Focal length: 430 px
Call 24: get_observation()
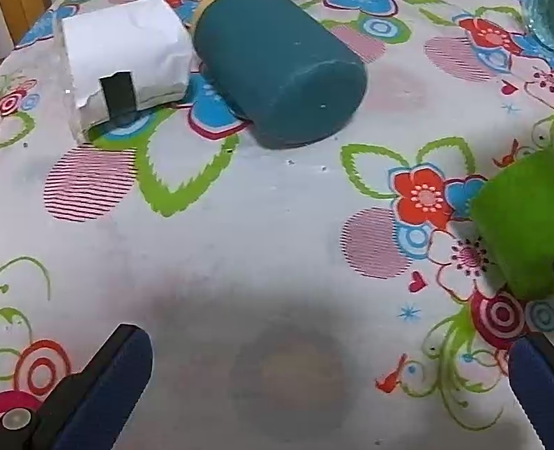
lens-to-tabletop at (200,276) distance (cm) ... 18
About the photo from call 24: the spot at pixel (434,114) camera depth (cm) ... 24
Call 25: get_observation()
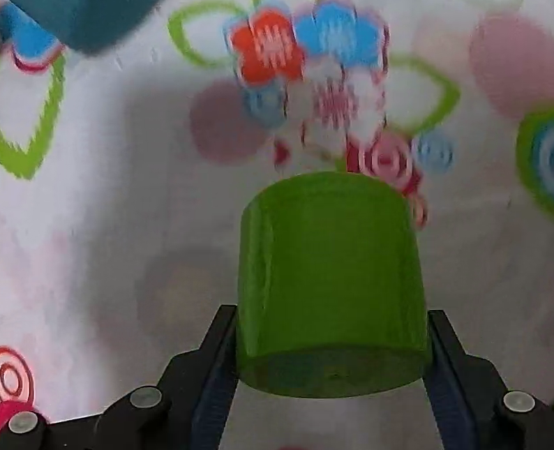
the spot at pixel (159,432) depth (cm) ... 7
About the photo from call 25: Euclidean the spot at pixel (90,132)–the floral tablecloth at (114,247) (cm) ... 5
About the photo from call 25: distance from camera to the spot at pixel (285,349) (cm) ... 9
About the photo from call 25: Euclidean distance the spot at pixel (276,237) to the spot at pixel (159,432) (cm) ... 5
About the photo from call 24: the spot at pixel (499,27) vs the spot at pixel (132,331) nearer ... spot at pixel (132,331)
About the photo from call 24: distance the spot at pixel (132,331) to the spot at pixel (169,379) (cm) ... 6
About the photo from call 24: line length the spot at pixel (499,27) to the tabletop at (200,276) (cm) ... 34
